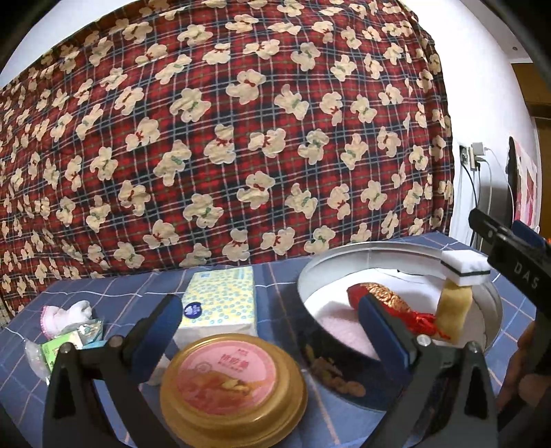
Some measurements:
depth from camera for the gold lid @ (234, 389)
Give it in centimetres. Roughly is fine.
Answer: I'd estimate 11 cm.
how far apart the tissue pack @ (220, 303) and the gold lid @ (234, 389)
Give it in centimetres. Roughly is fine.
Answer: Roughly 11 cm in a straight line.
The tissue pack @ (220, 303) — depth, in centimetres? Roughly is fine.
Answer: The tissue pack @ (220, 303) sits about 22 cm away.
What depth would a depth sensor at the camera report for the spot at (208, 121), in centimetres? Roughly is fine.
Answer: 33 cm from the camera.
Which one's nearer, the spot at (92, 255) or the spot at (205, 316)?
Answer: The spot at (205, 316) is nearer.
